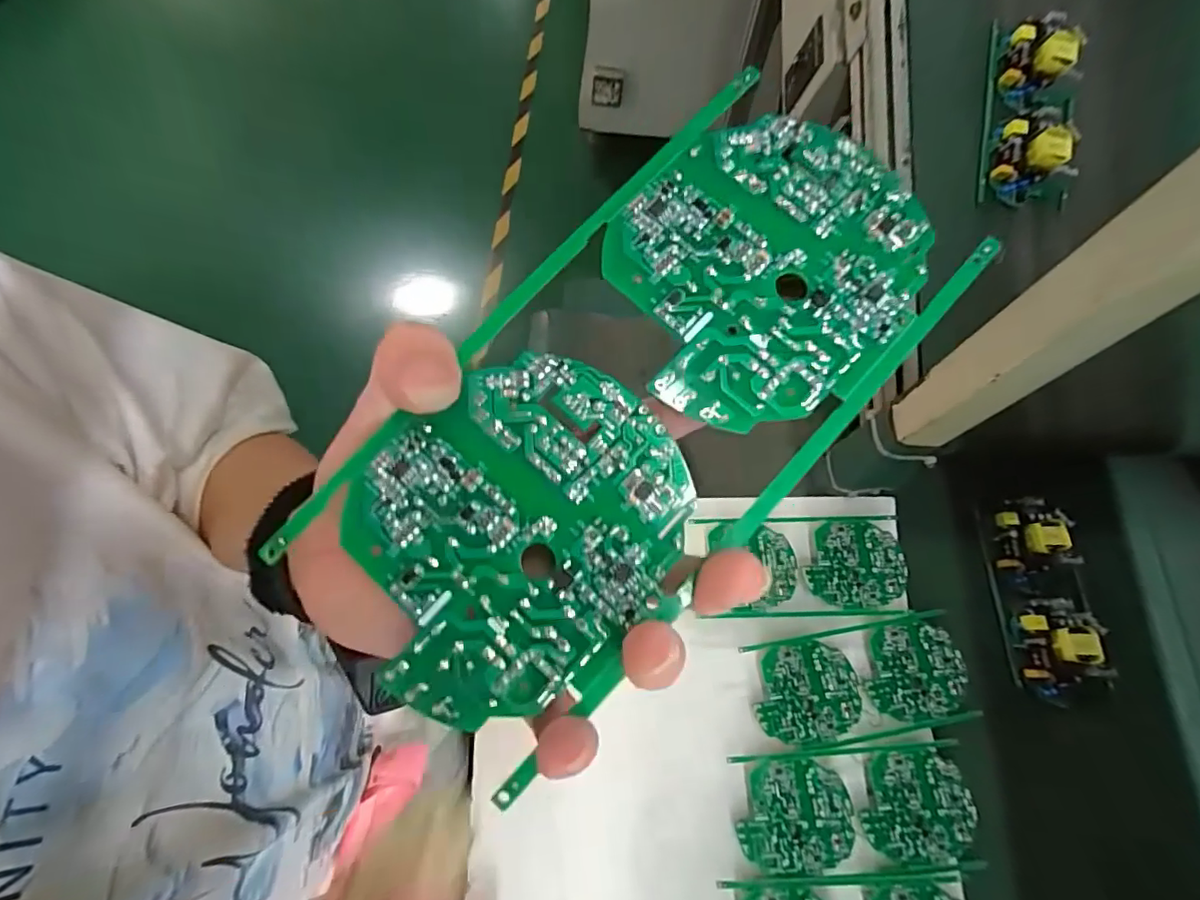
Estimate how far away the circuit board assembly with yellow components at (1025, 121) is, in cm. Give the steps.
Edges: (1034, 16), (1019, 207)
True size ≈ 20.0 cm
Apparent size = √((1034 − 1019)² + (207 − 16)²) = 192 px
Focal length ≈ 530 px
Depth = focal length × true size ÷ apparent size = 530 × 20.0 ÷ 192 = 55.2 cm
